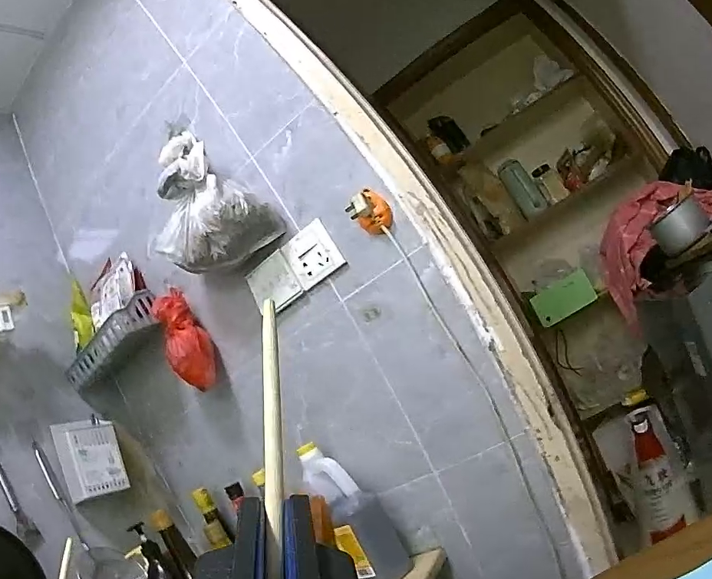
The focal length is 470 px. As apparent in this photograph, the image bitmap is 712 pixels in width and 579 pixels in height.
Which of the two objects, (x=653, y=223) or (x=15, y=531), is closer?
(x=15, y=531)

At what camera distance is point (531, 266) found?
186.8 centimetres

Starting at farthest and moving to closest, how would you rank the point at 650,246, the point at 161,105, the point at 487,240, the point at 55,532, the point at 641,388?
the point at 487,240, the point at 641,388, the point at 650,246, the point at 161,105, the point at 55,532

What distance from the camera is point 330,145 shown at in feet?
2.400

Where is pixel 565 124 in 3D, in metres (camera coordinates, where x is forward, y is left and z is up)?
(1.794, -0.908, 0.734)

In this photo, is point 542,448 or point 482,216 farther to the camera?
point 482,216

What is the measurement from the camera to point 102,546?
0.701 m

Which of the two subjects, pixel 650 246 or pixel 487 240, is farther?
pixel 487 240

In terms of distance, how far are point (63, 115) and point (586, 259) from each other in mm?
1873

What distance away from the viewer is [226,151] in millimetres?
809

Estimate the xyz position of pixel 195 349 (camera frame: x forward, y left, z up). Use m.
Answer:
(0.771, 0.274, -0.100)

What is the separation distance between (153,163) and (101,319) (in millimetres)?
337

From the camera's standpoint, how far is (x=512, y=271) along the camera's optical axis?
6.238 ft

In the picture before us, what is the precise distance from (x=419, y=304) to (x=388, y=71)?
1.612m

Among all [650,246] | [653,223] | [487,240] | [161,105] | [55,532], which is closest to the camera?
[55,532]

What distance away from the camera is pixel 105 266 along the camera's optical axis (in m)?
0.946

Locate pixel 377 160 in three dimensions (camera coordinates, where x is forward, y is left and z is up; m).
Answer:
(0.708, -0.038, 0.198)

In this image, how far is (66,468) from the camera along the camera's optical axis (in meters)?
0.714

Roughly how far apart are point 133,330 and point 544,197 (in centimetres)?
161.9

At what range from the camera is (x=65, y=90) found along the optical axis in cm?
102.7

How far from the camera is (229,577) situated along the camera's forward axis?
0.076 metres

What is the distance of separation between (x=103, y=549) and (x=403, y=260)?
0.754 m

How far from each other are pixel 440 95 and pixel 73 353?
181.5cm
